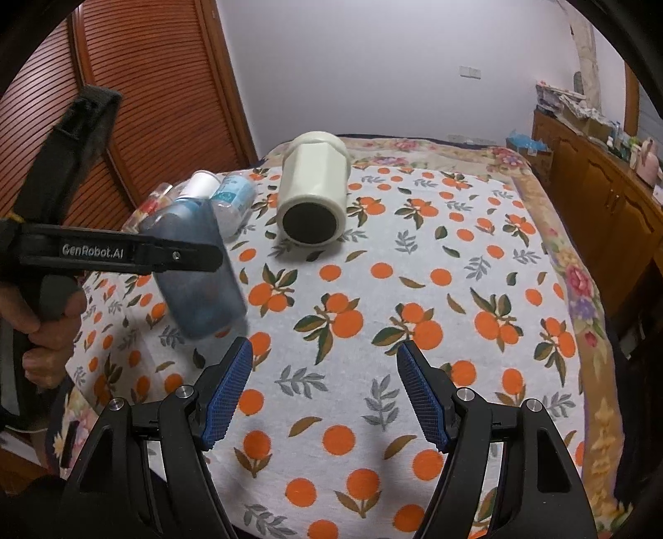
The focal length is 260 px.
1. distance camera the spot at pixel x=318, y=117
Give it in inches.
around 76.1 inches
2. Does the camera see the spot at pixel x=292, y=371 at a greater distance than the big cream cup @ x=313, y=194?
no
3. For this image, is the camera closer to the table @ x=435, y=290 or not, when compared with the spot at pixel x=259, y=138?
yes
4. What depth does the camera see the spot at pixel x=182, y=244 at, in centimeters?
around 13.5 centimeters
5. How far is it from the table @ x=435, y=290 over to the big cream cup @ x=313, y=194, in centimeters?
around 13.8 centimeters
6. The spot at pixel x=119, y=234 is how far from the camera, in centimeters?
around 8.8 centimeters
